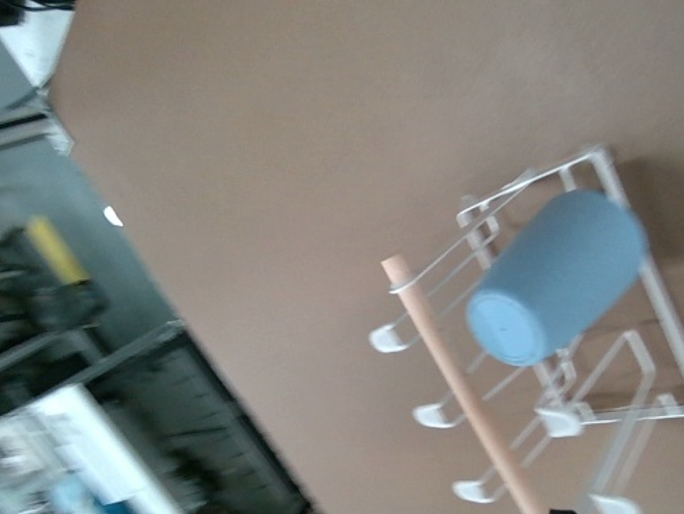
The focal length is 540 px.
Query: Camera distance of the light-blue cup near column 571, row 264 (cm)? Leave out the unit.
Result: 30.2
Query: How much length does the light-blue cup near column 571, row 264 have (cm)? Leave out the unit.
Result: 12.4
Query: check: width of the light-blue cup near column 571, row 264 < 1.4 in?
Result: no
